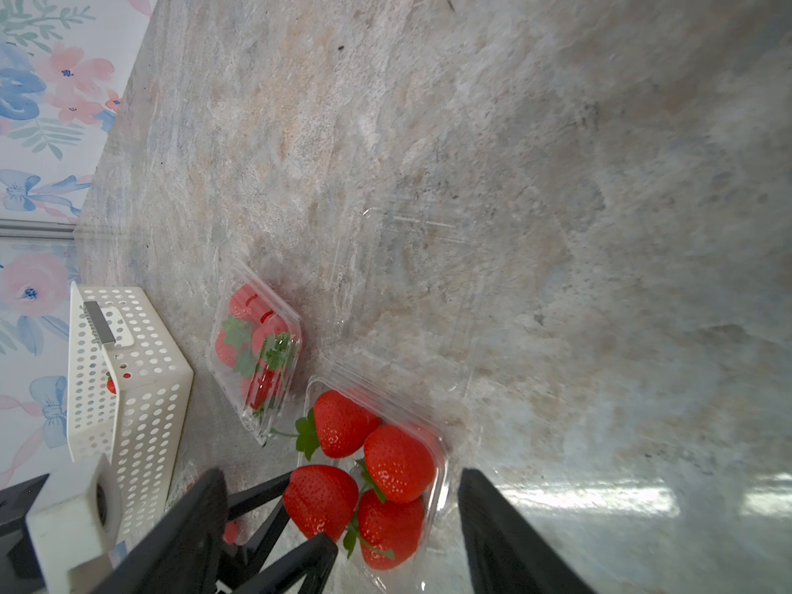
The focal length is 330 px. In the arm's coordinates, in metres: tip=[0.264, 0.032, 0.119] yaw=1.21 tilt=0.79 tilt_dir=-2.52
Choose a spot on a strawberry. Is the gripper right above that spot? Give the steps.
Strawberry: pixel (321, 496)
Spot straight below the gripper: (484, 388)
Error right in the image ≈ -0.071 m
Error up in the image ≈ -0.061 m
Image right, in the arm's axes = (cos(yaw), sin(yaw)) = (cos(1.21), sin(1.21)) = (0.353, 0.936)
Image up, in the arm's axes = (-sin(yaw), cos(yaw)) = (-0.936, 0.353)
Move = error right · image right + error up · image up = -0.071 · (0.353, 0.936) + (-0.061) · (-0.936, 0.353) = (0.032, -0.088) m
Goal = tip + move = (0.264, 0.032) + (0.032, -0.088) = (0.296, -0.056) m
Length of the move = √(0.032² + (-0.088)²) = 0.094 m
Lined up (within 0.02 m)? 0.094 ≥ 0.02, so no
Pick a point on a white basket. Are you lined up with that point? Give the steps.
White basket: pixel (149, 399)
Spot straight below the gripper: (484, 388)
Error right in the image ≈ -0.345 m
Error up in the image ≈ -0.071 m
Image right, in the arm's axes = (cos(yaw), sin(yaw)) = (cos(1.21), sin(1.21)) = (0.353, 0.936)
Image up, in the arm's axes = (-sin(yaw), cos(yaw)) = (-0.936, 0.353)
Move = error right · image right + error up · image up = -0.345 · (0.353, 0.936) + (-0.071) · (-0.936, 0.353) = (-0.055, -0.348) m
Goal = tip + move = (0.264, 0.032) + (-0.055, -0.348) = (0.209, -0.316) m
Length of the move = √((-0.055)² + (-0.348)²) = 0.352 m
Lined up (within 0.02 m)? 0.352 ≥ 0.02, so no
